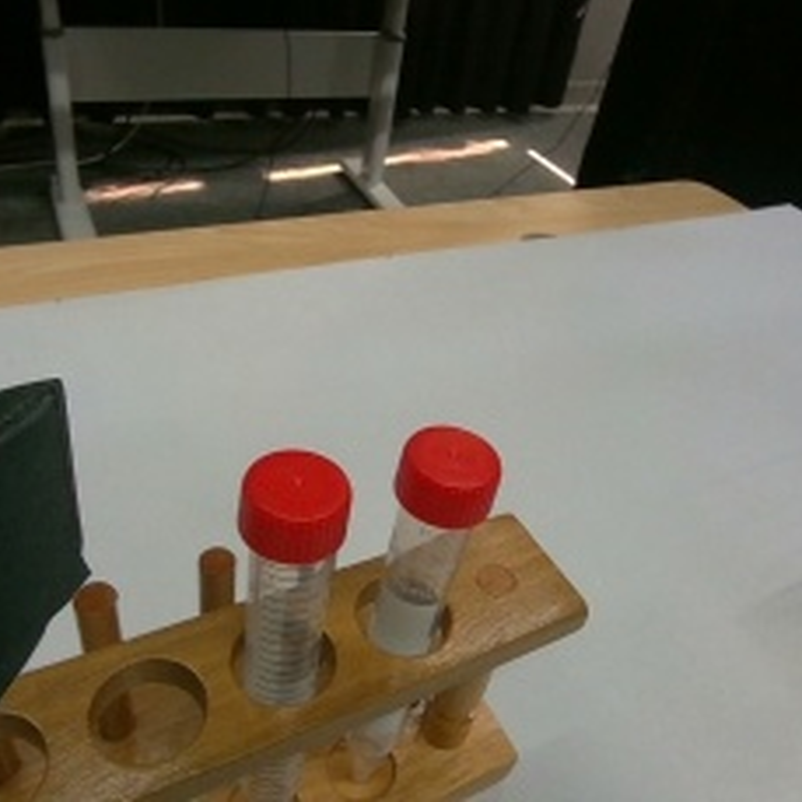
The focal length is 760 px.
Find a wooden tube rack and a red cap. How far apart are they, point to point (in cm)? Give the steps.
Wooden tube rack: at (208, 737), depth ≈ 15.0 cm
Red cap: at (295, 485), depth ≈ 14.1 cm
Offset across the image ≈ 5.4 cm
Depth offset = 15.0 - 14.1 = 0.9 cm
Total distance = √(offset across the image² + depth offset²) = √(5.4² + 0.9²) = 5.5 cm
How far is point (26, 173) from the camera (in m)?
1.85
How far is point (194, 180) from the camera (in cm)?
190.8
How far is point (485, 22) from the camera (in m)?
2.37
